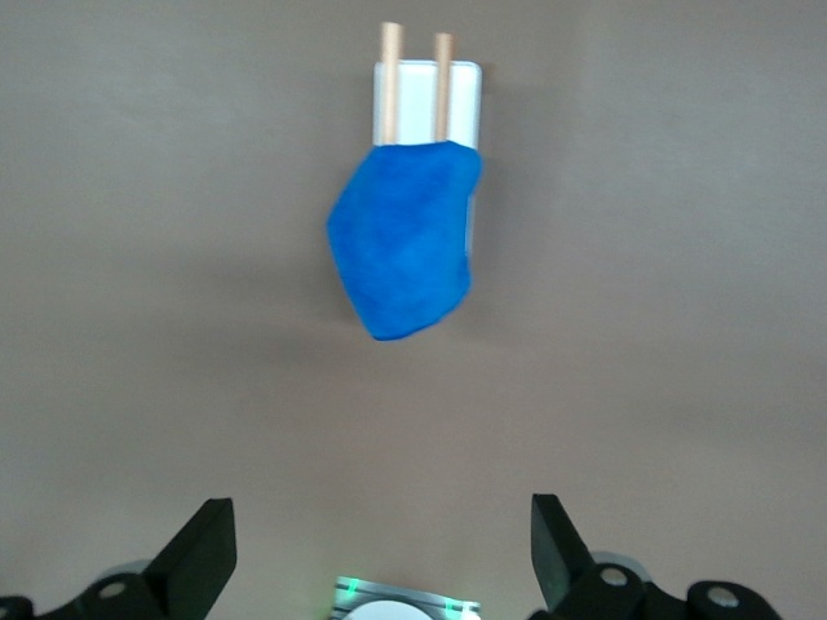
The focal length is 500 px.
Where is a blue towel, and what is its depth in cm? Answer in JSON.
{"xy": [397, 222], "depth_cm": 41.9}
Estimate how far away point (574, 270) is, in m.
0.547
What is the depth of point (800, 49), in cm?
47.6
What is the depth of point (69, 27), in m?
0.544
